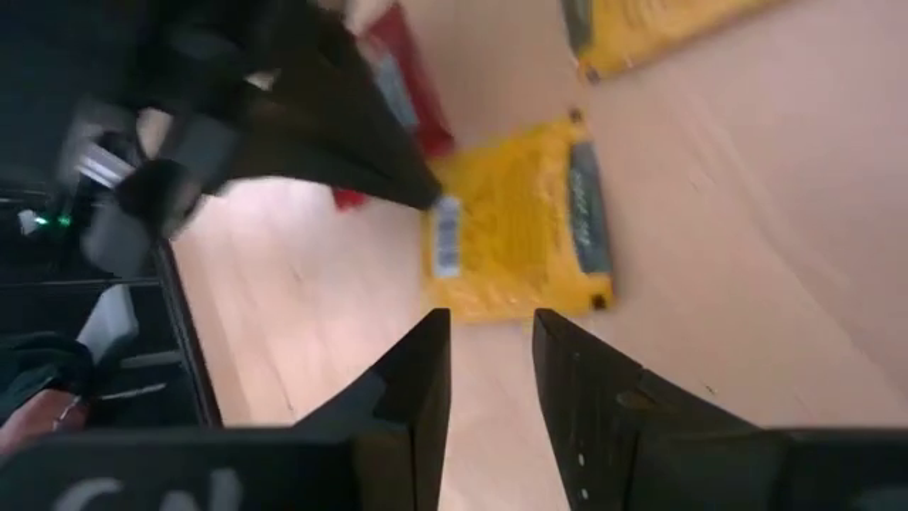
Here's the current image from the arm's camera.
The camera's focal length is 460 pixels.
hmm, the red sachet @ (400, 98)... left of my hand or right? Left, I think.
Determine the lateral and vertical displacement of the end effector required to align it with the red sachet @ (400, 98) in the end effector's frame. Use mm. You'd move 31 mm left and 50 mm up.
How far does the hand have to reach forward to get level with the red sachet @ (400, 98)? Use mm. About 103 mm.
